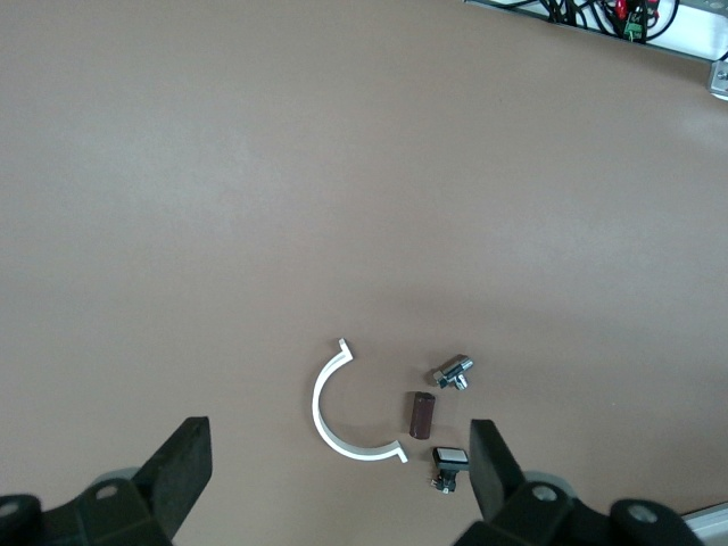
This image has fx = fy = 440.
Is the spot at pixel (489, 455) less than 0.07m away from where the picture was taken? No
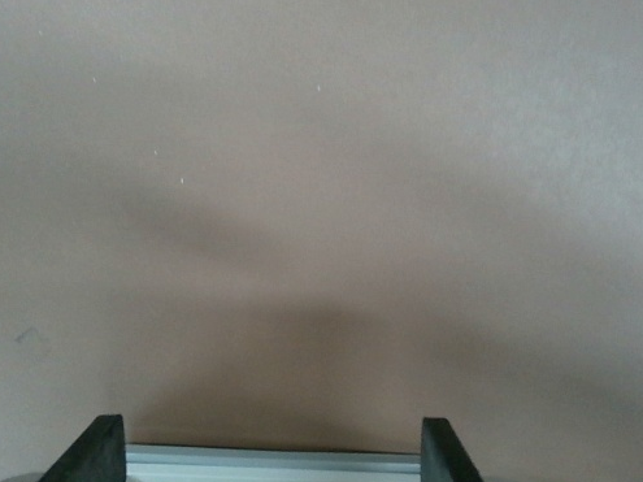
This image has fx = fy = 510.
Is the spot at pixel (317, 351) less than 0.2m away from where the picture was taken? No
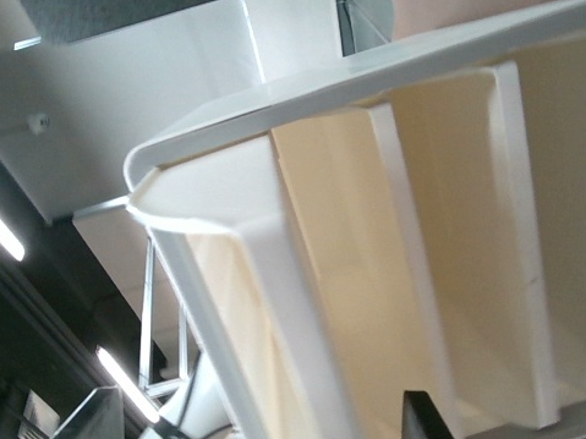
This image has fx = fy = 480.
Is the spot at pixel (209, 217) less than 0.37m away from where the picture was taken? Yes
